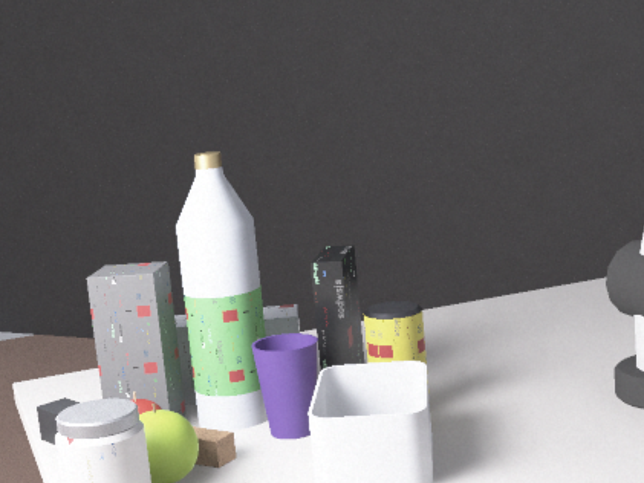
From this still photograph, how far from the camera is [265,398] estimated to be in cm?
133.1

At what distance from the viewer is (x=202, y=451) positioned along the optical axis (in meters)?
1.269

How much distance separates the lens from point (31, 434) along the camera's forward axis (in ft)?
4.698

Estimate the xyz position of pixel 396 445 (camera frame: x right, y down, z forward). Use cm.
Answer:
(7.0, 19.2, 114.2)

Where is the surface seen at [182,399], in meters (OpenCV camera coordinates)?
(-0.165, 0.188, 1.439)

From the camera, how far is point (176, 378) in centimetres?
141.9

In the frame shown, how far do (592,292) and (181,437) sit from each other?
858 mm

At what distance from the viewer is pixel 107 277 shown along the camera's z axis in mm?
1359

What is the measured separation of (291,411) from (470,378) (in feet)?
0.895

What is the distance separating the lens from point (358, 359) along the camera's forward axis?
1454 mm

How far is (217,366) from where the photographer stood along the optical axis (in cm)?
136.5

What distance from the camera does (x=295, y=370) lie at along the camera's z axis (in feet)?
4.289

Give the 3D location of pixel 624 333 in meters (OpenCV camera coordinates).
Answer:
(0.401, 0.123, 1.615)

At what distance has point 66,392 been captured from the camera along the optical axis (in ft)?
5.205
